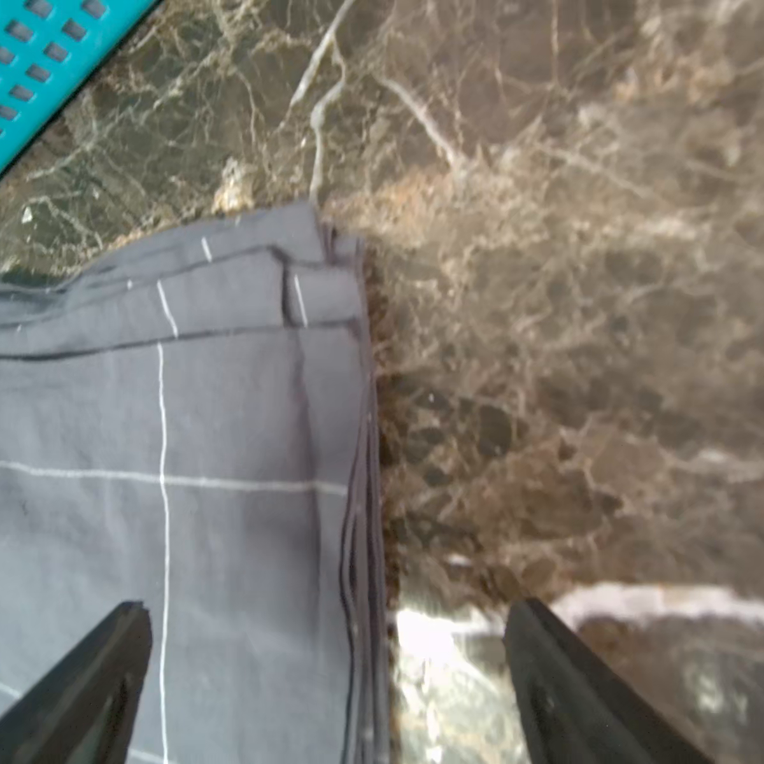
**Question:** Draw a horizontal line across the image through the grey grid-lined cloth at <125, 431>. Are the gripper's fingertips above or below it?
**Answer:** The gripper's fingertips appear below the grey grid-lined cloth at <125, 431> in the image.

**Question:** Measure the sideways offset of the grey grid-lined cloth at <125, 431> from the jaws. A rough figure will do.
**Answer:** For the grey grid-lined cloth at <125, 431>: 3 inches to the left.

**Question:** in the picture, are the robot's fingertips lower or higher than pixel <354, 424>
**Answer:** The robot's fingertips are lower in the picture.

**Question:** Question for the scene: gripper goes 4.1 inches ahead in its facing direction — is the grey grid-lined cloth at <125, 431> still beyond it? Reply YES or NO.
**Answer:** NO.

